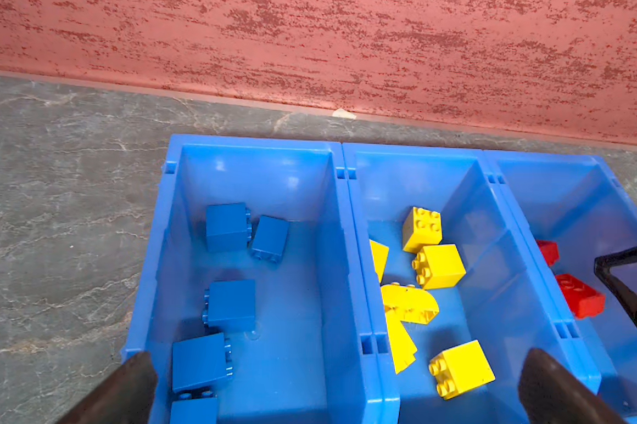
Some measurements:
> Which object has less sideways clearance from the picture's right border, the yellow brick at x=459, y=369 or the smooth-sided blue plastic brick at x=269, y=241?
the yellow brick
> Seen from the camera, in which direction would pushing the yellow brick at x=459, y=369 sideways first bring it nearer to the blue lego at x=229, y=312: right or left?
left
